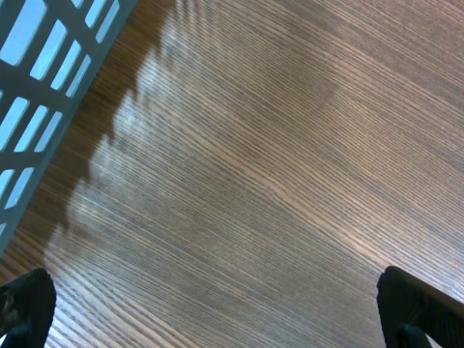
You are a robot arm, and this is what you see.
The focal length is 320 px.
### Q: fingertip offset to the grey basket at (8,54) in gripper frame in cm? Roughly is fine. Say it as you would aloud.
Nine centimetres to the left, six centimetres up, seven centimetres forward.

